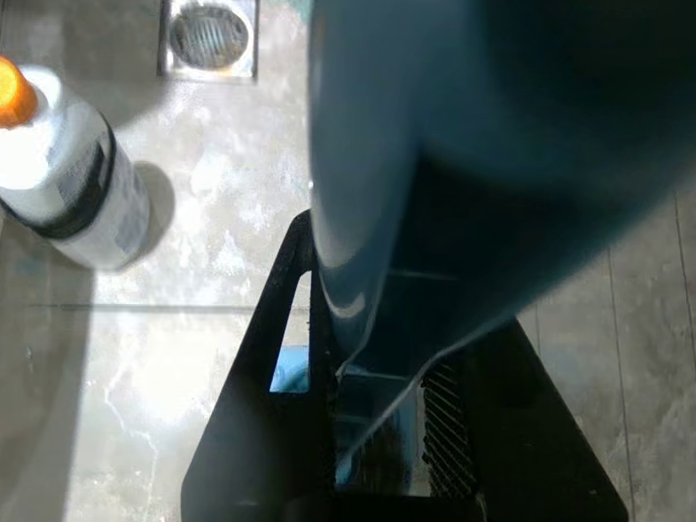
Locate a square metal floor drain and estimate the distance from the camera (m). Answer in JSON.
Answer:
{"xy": [208, 34], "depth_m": 0.585}

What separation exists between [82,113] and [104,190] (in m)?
0.064

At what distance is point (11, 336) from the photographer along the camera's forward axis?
49.4 cm

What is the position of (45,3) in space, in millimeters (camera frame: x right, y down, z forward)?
(-304, -260, 554)

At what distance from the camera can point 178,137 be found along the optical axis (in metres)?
0.560

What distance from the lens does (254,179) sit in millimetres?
576

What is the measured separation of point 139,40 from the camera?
566mm

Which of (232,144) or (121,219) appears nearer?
(121,219)

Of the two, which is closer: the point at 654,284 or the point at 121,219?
the point at 121,219

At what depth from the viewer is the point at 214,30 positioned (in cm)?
58.7

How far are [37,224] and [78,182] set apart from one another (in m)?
0.041

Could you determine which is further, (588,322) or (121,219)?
(588,322)

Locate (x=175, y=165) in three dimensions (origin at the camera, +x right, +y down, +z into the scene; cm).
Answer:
(-17.1, -9.4, 55.5)

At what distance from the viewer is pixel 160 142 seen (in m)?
0.554

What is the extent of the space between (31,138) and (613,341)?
53.5 centimetres

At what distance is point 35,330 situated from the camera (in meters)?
0.500

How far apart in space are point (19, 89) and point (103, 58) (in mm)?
309

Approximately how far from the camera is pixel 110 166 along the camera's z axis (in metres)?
0.392
